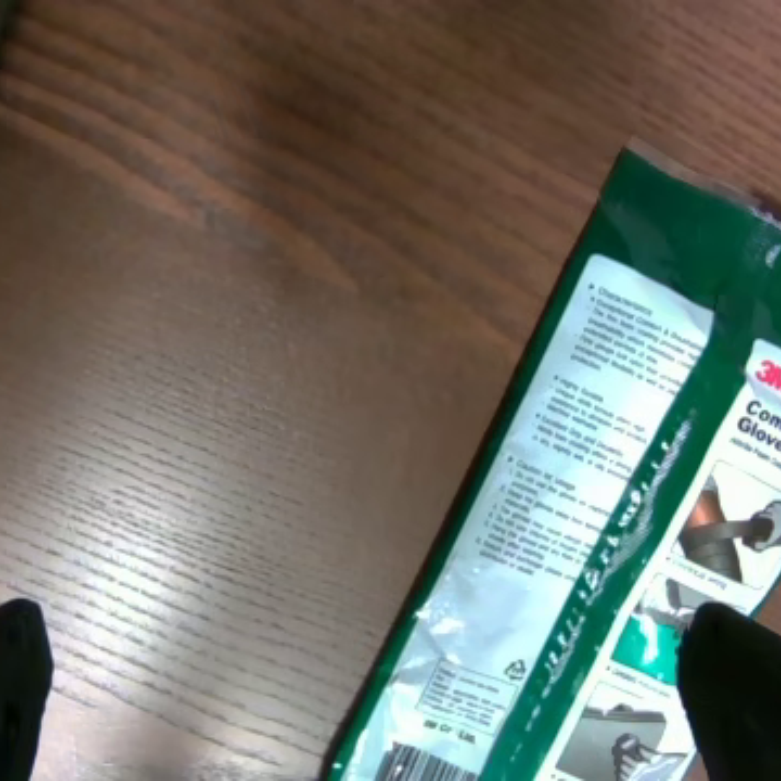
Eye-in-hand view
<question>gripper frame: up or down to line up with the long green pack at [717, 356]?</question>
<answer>down</answer>
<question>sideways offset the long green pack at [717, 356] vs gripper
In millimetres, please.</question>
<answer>right: 129</answer>
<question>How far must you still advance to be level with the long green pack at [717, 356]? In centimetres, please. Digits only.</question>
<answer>16.2</answer>
